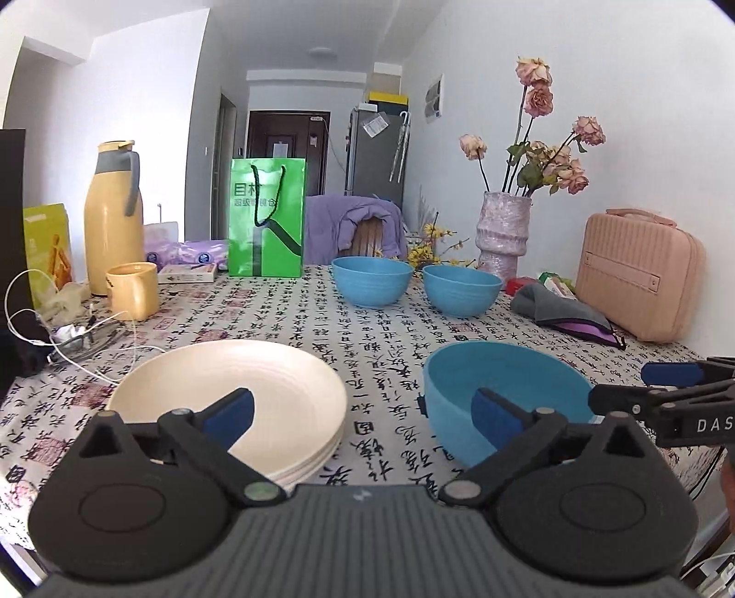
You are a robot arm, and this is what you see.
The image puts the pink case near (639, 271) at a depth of 20.3 in.
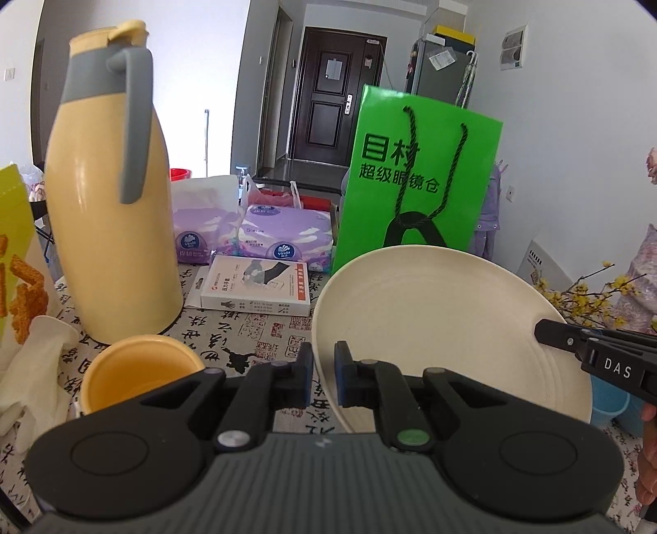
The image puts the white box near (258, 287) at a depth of 14.4 in.
